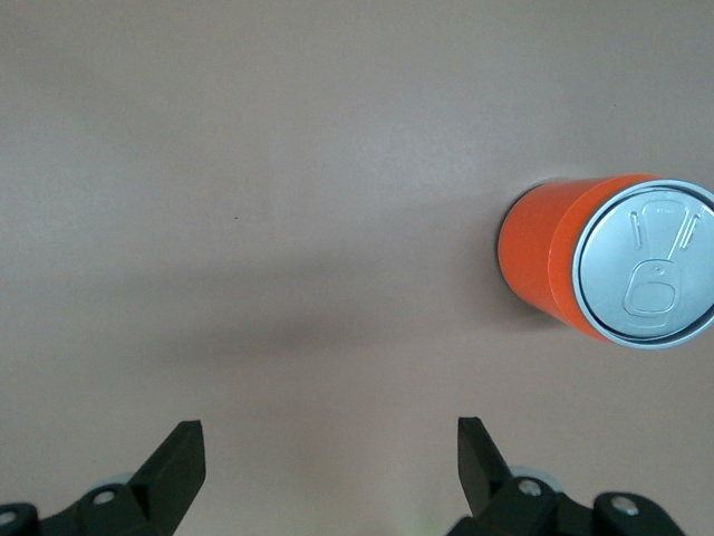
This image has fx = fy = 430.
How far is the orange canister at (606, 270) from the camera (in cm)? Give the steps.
Actual span: about 16.2 cm
Endpoints: (606, 178), (606, 340)
Apparent span = 340 - 178 = 162 px
Distance from the camera = focal length * actual span / apparent span = 430 * 16.2 / 162 = 43.0 cm
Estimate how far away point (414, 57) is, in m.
0.573
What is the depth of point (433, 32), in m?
0.568
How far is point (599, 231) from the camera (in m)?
0.409
